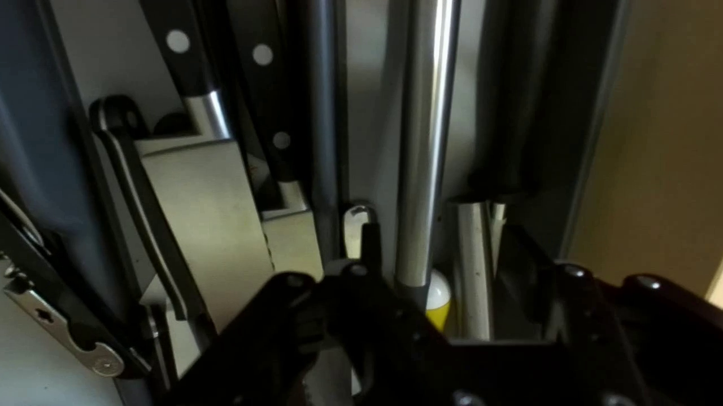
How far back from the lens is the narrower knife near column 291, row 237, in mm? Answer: 196 millimetres
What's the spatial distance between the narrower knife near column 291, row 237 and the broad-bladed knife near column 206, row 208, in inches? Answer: 1.6 inches
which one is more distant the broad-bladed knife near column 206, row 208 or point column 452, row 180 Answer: Point column 452, row 180
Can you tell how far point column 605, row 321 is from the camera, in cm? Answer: 9.4 centimetres
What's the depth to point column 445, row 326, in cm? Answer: 23.8 centimetres
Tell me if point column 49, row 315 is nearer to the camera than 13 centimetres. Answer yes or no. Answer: No
